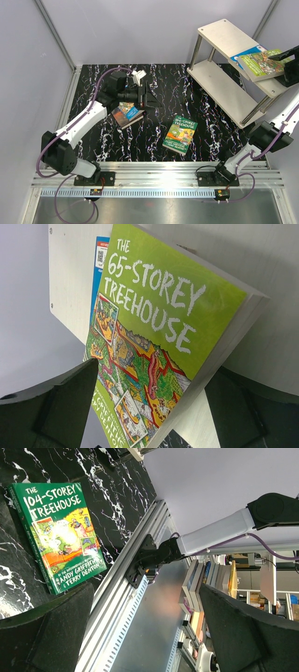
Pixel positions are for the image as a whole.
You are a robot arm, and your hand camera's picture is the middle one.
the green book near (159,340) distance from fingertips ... 48 mm
